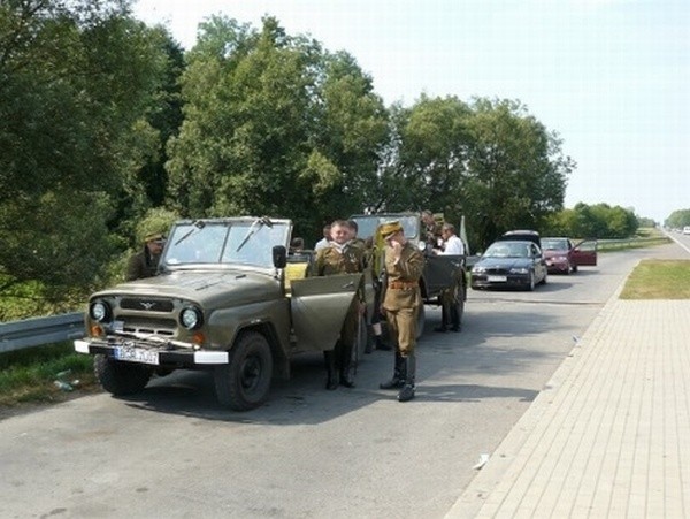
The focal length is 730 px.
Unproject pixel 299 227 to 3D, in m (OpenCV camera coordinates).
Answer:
(-2.49, -1.77, 40.06)

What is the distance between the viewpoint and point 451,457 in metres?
5.96

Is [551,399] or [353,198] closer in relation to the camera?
[551,399]

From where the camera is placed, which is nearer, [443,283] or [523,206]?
[443,283]

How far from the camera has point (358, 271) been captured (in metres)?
8.87

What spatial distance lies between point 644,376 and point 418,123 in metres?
42.6

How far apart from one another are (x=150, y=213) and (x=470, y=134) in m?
26.5

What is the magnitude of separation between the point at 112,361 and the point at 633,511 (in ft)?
17.5

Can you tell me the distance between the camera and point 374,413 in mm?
7355

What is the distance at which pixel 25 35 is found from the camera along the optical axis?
1305 centimetres

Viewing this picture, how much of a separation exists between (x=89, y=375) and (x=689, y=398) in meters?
6.78

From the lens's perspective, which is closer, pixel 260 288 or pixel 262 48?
pixel 260 288

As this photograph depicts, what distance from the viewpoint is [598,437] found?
20.3 ft

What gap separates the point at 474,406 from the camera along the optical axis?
25.2 feet

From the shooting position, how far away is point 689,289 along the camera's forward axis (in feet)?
66.8

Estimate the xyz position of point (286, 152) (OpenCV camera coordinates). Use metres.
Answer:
(-3.09, -5.68, 38.81)

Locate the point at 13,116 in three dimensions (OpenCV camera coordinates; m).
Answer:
(-5.17, -2.22, 11.39)

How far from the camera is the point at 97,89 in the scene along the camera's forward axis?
14070 mm

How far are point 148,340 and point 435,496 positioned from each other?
334 centimetres

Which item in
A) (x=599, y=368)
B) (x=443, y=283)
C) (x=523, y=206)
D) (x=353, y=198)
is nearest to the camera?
(x=599, y=368)

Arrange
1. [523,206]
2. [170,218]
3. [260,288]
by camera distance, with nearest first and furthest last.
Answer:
[260,288] < [170,218] < [523,206]

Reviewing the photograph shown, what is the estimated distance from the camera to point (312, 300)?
7992 millimetres

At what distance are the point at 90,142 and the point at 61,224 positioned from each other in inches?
89.5
